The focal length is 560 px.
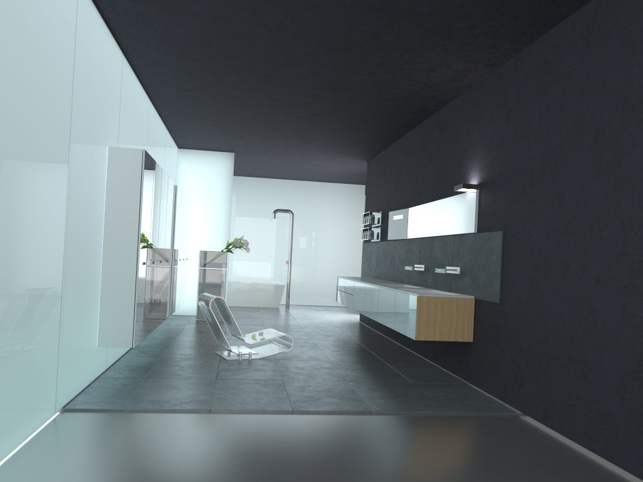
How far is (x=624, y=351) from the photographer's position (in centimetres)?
416

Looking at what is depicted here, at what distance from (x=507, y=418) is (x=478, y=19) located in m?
3.85

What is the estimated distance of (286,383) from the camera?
6373mm

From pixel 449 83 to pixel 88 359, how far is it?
5.42m

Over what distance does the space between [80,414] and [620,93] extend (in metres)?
5.22

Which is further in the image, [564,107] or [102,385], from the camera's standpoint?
[102,385]

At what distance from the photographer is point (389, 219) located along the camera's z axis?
34.4ft

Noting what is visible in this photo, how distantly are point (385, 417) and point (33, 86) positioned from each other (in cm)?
404

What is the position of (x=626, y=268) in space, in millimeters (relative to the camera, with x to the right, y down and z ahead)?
(2294, 119, 4181)

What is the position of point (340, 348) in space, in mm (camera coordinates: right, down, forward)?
(312, 1557, 9073)

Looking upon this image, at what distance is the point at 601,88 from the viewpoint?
4.60 metres

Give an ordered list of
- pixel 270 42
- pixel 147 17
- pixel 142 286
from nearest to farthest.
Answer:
pixel 147 17
pixel 270 42
pixel 142 286

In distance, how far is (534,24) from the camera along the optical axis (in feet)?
17.4

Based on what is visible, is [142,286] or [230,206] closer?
[142,286]

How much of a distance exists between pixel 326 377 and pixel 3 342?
3.94 m

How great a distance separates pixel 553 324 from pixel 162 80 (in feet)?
19.2

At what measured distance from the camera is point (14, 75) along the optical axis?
11.8 feet

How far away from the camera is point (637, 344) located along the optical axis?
13.2ft

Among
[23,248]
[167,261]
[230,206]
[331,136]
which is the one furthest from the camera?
[230,206]

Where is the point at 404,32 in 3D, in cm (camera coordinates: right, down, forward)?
(84, -224, 566)

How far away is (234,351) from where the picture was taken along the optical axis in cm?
779

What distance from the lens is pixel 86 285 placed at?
5.57 meters
